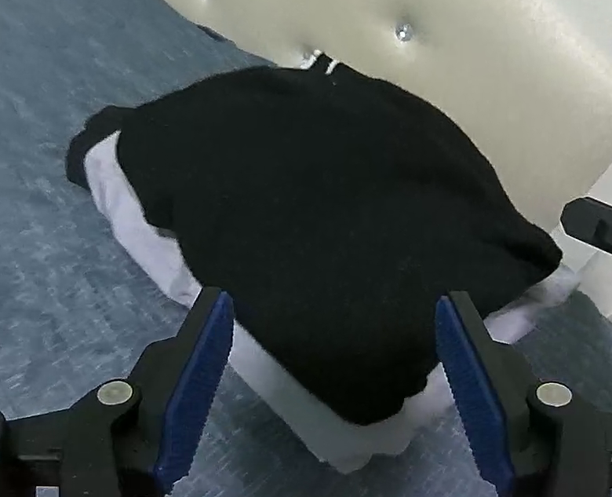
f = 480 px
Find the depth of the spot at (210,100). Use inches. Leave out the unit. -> 13.3
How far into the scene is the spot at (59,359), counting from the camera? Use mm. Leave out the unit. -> 325
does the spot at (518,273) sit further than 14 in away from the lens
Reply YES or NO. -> NO
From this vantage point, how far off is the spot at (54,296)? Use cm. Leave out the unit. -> 35.3
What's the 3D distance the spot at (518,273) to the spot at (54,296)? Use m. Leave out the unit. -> 0.343
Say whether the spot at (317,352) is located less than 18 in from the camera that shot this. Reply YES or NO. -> YES
